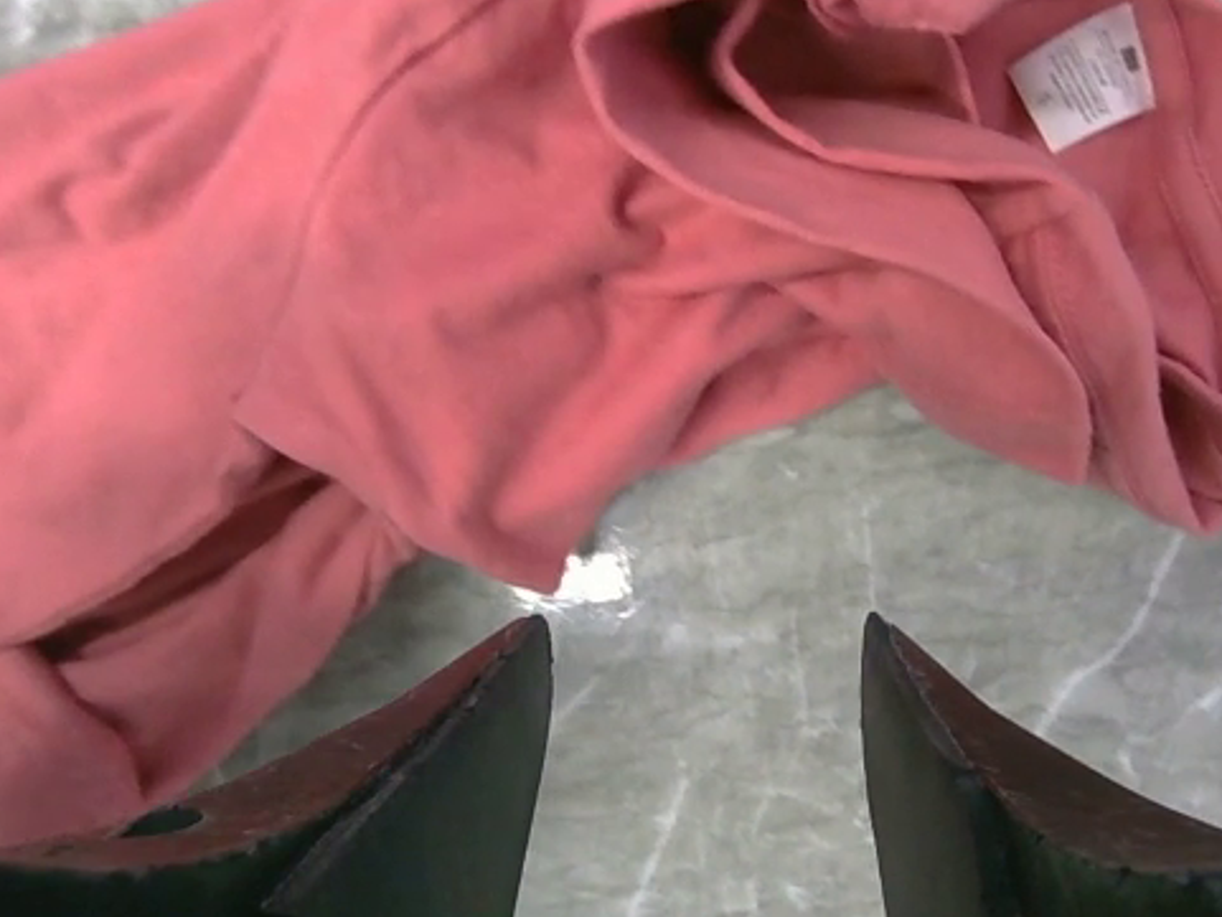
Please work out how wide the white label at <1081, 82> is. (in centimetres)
3.2 cm.

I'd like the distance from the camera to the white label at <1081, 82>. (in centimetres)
24.1 cm.

